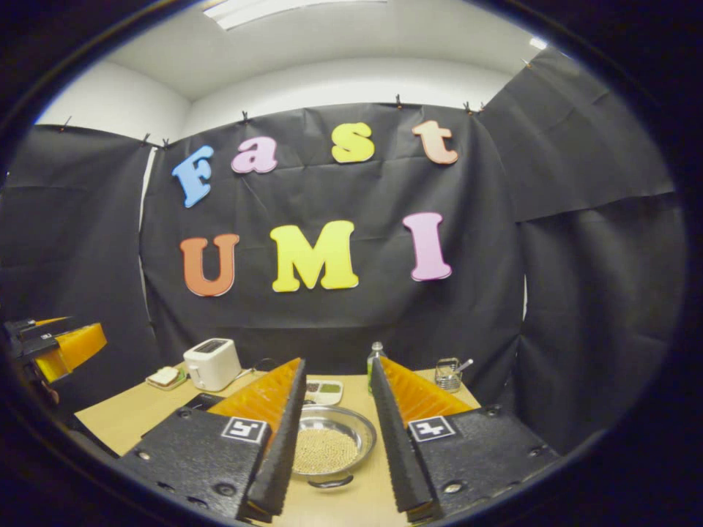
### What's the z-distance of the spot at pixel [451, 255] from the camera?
It's roughly 90 centimetres from the lens.

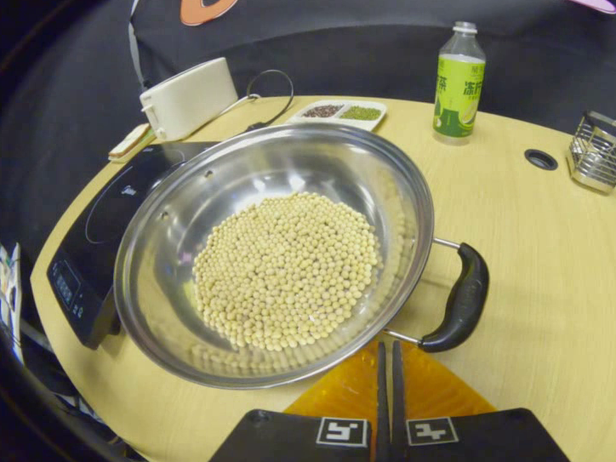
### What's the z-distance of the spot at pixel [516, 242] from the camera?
It's roughly 21 centimetres from the lens.

